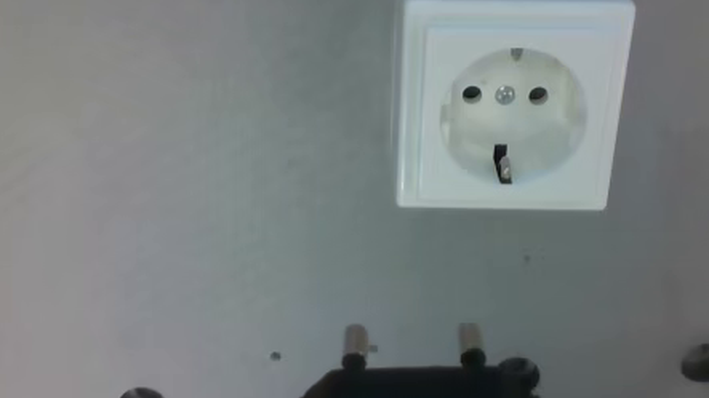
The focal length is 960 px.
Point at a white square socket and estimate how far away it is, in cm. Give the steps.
Pixel: (512, 43)
Endpoints: (398, 80), (623, 85)
Apparent size = sqrt((623 - 398)^2 + (85 - 80)^2) = 225 px
True size: about 5.8 cm
Distance = focal length * true size / apparent size = 960 * 5.8 / 225 = 24.7 cm
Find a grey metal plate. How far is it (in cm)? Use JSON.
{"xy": [136, 159], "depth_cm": 31.5}
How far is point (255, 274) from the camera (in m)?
0.334
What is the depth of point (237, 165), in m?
0.316
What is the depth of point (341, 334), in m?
0.346
